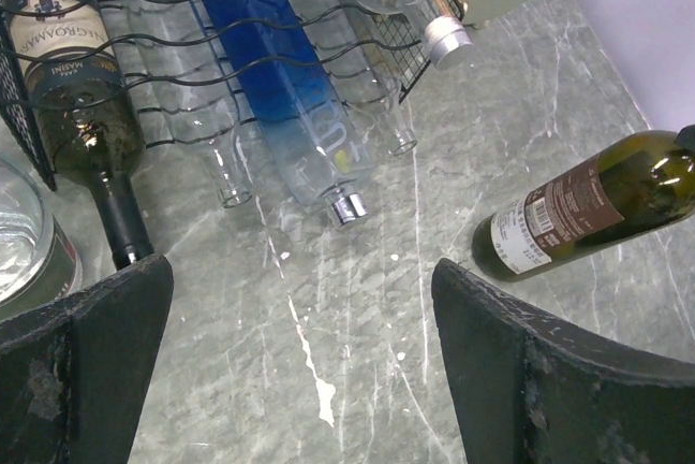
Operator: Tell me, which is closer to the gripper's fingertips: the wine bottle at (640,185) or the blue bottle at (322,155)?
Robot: the blue bottle
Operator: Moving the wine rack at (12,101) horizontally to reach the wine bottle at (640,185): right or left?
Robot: right
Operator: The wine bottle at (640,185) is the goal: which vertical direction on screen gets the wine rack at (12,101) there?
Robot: down
